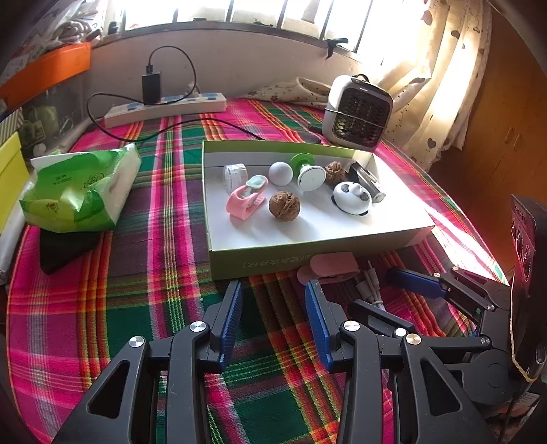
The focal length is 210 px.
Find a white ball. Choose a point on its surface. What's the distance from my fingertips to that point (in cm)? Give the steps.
Where the fingertips would meet: pixel (272, 287), depth ~ 13.1 cm
White ball: pixel (280, 173), depth ~ 21.4 cm
Forward = object depth - fingertip depth = 21.4 - 13.1 = 8.3 cm
Right of the fingertips ~ 0.8 cm
Down from the fingertips ~ -9.7 cm
Straight-line distance = sqrt(forward**2 + right**2 + down**2) = sqrt(8.3**2 + 0.8**2 + (-9.7)**2) = 12.8 cm
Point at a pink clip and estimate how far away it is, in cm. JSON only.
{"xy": [246, 201], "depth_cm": 17.0}
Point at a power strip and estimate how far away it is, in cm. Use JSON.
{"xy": [164, 107], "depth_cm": 30.9}
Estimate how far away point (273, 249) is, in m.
0.13
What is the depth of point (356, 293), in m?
0.16
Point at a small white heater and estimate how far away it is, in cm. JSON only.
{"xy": [359, 113], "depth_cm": 29.8}
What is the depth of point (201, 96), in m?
0.36
